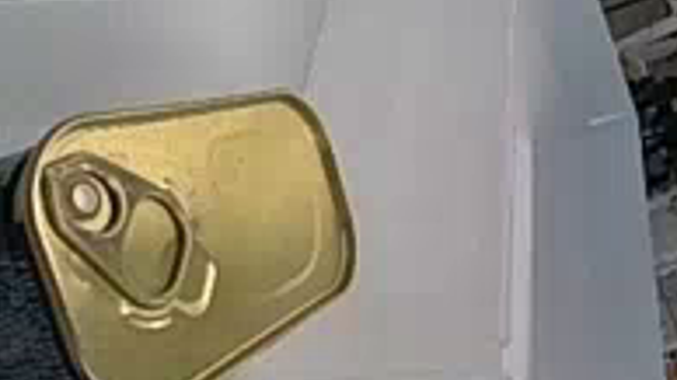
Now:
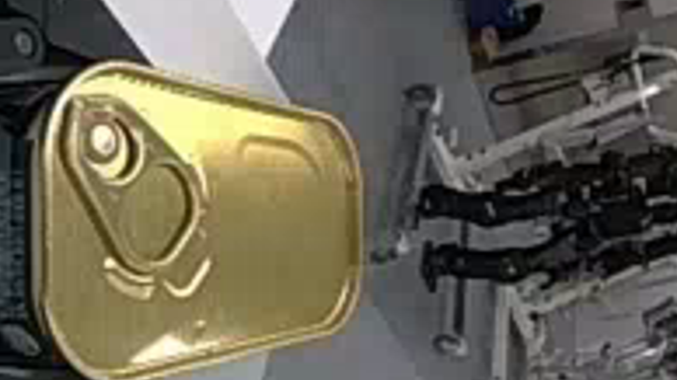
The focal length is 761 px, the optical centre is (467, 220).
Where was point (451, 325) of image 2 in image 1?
hidden
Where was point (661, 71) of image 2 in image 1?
out of view
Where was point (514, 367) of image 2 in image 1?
hidden
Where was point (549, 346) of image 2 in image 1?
hidden
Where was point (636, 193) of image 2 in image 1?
out of view
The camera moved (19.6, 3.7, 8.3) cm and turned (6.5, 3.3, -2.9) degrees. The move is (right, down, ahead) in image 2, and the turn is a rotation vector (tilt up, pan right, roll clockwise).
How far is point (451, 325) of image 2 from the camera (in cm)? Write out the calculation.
In image 1: hidden, so can't triangulate
Depth by eye ≈ 328.9 cm
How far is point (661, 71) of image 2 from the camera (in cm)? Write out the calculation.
In image 1: out of view, so can't triangulate
Depth by eye ≈ 337.5 cm
